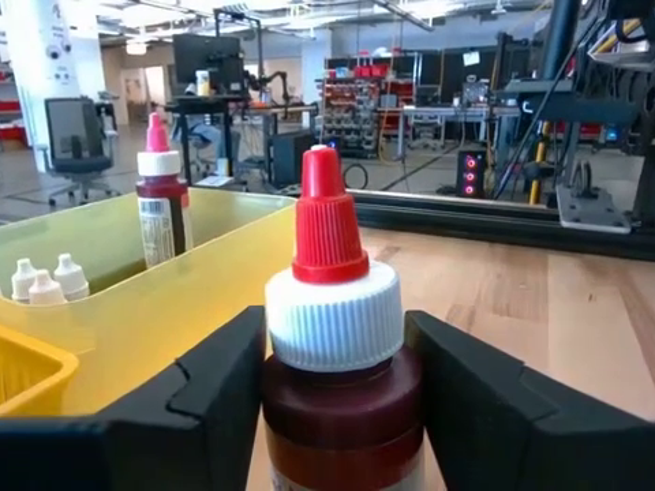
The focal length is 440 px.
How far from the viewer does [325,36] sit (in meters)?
5.095

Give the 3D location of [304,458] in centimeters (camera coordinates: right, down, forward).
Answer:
(-0.4, 3.9, 8.1)

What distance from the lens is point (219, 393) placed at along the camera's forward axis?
0.064 meters

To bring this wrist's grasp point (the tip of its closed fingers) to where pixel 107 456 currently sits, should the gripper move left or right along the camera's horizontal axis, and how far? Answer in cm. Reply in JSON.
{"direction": "left", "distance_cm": 2.0}

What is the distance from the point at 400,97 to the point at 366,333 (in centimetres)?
560.2

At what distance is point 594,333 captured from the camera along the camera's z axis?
0.857ft

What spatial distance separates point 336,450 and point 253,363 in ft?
0.072

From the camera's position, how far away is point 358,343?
7.9 centimetres

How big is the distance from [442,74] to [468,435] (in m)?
5.602

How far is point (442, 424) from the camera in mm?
86

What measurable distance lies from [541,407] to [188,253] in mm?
157

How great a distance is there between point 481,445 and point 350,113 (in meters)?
5.412

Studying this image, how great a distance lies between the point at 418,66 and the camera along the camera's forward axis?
16.774 ft

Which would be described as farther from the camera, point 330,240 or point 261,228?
point 261,228

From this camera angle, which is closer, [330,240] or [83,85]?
[330,240]

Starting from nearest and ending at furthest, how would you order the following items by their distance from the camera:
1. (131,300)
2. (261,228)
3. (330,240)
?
(330,240) → (131,300) → (261,228)

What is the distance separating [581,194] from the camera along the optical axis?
49.0 centimetres

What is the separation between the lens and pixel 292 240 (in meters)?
0.282

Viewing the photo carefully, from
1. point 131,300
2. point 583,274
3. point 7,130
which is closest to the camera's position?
point 131,300

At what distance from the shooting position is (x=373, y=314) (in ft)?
0.262

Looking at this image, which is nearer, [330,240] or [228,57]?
[330,240]

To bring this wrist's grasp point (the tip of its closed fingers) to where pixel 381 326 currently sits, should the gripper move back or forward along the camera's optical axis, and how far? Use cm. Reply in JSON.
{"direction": "back", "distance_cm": 2.9}

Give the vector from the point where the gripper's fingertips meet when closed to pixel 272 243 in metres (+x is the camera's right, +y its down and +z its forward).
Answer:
(-0.035, -0.021, 0.150)

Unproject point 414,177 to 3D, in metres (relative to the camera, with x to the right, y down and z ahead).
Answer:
(0.884, -0.696, 4.651)

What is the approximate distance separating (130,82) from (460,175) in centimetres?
400.3

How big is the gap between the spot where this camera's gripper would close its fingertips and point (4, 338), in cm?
11.0

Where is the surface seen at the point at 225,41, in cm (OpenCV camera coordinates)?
(-87.6, -175.0, 373.9)
